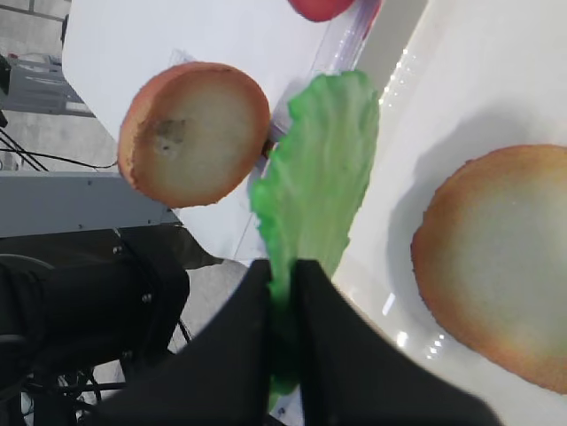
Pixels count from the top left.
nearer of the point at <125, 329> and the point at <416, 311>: point at <416, 311>
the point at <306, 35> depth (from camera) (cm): 27.8
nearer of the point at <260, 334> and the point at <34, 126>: point at <260, 334>
